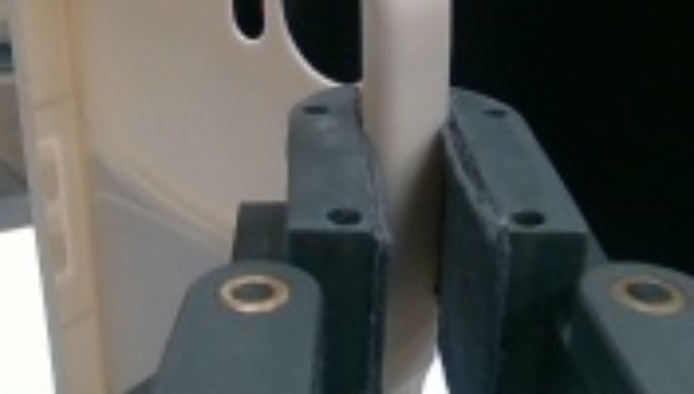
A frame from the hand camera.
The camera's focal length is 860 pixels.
Pixel (605, 195) and pixel (494, 25): distance? Answer in centimeters. Return JSON.
=> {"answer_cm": 36}
Give me the range from the camera to pixel (605, 195). Answer in centimeters. Return JSON.
=> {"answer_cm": 142}
Give me the range from the camera to pixel (9, 108). Answer in centimeters. Return JSON.
=> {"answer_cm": 195}
how far pixel (1, 384) from pixel (17, 234)
Answer in centimeters. Return JSON.
=> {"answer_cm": 19}
For pixel (494, 25) and pixel (1, 384), whose distance to the camera is larger? Return JSON.
=> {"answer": "pixel (494, 25)"}
Is it pixel (652, 80) or pixel (17, 234) that's farther from the camera? Return JSON.
=> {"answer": "pixel (652, 80)"}
I'm wondering how far pixel (652, 80) is from pixel (668, 65). Answer in centimeters. Return JSON.
=> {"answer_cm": 3}
For this image, determine the depth of pixel (668, 65). Answer in centimeters. Return JSON.
=> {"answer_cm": 130}
